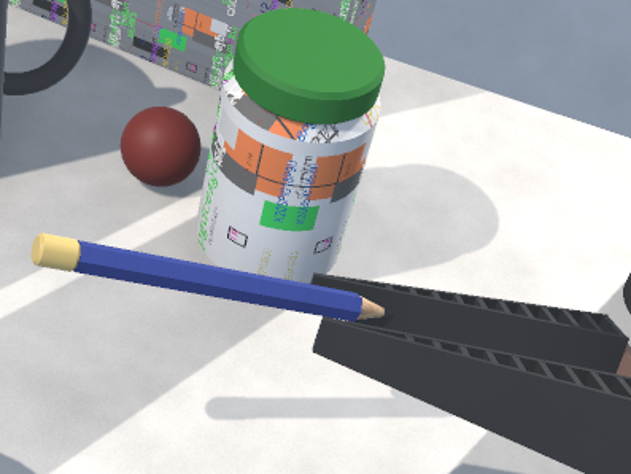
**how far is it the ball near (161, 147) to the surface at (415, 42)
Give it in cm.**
Around 36.9 centimeters

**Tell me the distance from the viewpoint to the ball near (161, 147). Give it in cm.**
Around 58.1 centimeters

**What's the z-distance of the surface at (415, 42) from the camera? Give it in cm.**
Around 91.4 centimeters

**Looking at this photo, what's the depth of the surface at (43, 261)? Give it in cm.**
Around 41.9 centimeters

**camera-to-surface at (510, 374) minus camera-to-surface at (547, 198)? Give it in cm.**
Around -23.9 centimeters

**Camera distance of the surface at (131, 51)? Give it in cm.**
Around 67.0 centimeters

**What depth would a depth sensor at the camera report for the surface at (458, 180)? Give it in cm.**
Around 65.1 centimeters

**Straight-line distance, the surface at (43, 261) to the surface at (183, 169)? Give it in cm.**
Around 17.5 centimeters

